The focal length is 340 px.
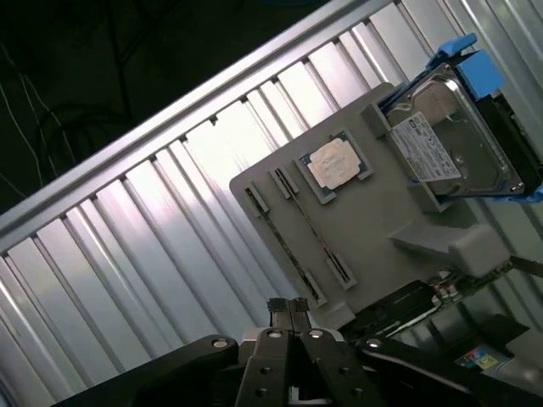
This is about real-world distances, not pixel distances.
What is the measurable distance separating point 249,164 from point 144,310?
19.9 cm

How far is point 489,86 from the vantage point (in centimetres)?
20.3

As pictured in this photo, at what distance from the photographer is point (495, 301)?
1.195 ft

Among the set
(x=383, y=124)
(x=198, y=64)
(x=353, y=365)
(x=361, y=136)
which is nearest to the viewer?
(x=353, y=365)

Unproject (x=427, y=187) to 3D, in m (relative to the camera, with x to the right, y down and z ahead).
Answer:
(0.150, -0.019, 0.318)

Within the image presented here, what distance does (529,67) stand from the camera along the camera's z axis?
0.363m

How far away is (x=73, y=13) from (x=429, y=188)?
1.407m

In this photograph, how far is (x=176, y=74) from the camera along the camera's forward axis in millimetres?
1164

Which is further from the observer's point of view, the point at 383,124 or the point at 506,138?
the point at 383,124

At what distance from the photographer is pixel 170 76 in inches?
45.87

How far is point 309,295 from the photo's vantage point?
0.339m

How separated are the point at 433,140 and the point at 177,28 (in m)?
1.164

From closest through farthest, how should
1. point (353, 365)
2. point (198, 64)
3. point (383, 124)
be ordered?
1. point (353, 365)
2. point (383, 124)
3. point (198, 64)

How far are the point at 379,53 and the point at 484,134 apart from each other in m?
0.193

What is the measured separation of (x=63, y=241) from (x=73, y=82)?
1082 millimetres

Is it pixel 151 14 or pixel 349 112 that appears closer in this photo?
pixel 349 112

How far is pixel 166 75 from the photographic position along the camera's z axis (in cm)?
116.6

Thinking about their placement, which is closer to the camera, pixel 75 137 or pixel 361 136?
pixel 361 136

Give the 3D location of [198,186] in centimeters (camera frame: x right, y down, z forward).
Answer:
(-8.0, -2.3, 36.7)

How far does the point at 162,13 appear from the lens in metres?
1.169

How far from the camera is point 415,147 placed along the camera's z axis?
30.0 centimetres

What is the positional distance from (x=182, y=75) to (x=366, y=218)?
1023 millimetres

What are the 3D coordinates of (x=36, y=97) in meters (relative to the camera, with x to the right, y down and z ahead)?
(-0.867, -0.407, 1.225)
